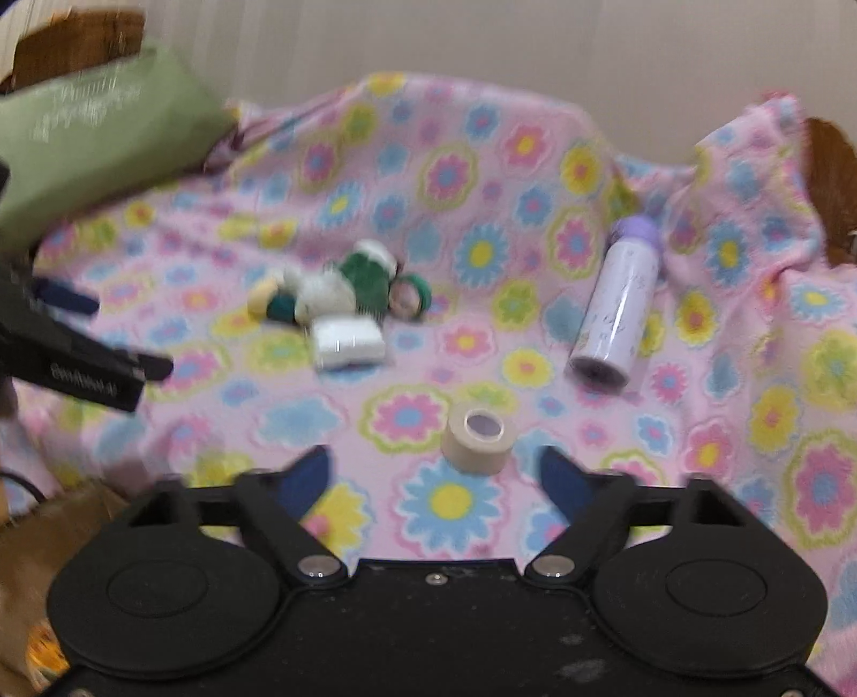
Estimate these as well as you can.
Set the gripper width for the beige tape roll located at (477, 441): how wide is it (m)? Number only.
0.044
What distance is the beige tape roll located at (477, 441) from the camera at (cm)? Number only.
25.2
